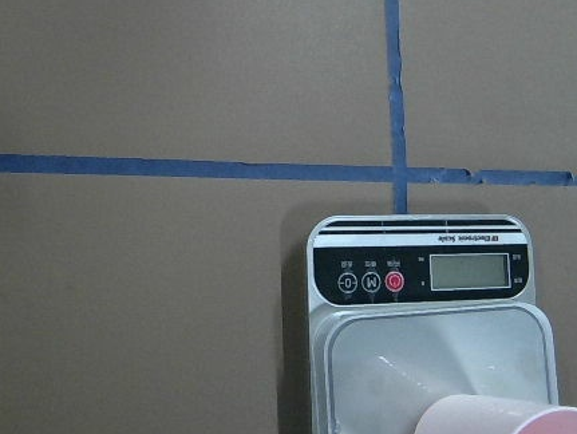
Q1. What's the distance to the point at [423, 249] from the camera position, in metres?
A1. Depth: 0.38 m.

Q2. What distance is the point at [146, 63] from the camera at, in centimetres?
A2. Estimated at 35 cm.

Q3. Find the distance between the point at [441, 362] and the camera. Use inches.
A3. Estimated at 14 in.

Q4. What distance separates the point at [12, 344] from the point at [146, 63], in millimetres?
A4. That's roughly 171 mm.

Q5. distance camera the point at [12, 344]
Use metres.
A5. 0.32 m.

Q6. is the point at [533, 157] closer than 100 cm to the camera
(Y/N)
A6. Y

